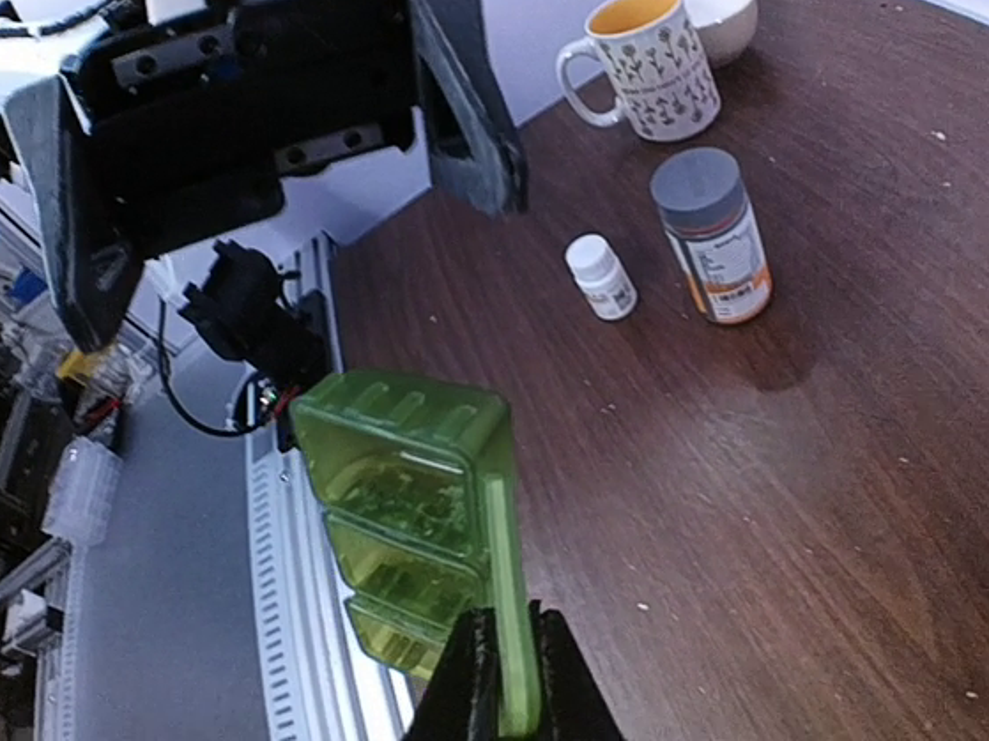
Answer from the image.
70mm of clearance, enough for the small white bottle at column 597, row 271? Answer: yes
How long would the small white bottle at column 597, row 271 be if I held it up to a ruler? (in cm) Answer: around 6.4cm
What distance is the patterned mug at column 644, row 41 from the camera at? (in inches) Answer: around 16.9in
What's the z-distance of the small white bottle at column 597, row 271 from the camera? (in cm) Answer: around 39.0cm
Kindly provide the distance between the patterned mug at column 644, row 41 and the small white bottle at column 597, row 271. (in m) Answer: around 0.195m
